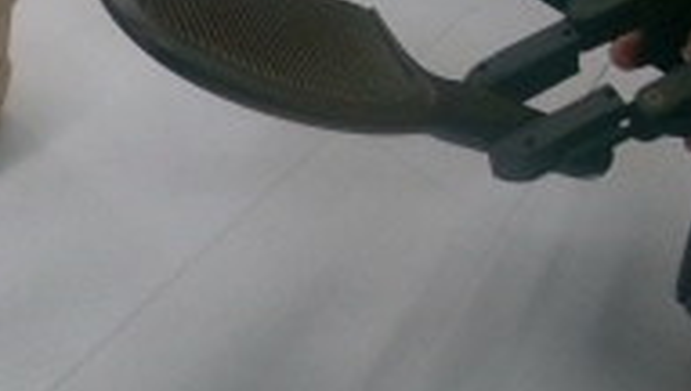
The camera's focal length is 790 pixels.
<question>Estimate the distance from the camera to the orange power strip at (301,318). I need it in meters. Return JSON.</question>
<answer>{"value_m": null}</answer>
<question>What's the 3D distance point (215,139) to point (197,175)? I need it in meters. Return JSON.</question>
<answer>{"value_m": 0.027}</answer>
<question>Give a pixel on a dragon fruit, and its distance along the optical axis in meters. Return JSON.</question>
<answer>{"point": null, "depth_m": null}</answer>
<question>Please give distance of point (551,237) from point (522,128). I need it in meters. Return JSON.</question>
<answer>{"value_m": 0.166}</answer>
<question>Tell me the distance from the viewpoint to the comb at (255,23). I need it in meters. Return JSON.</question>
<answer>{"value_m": 0.182}</answer>
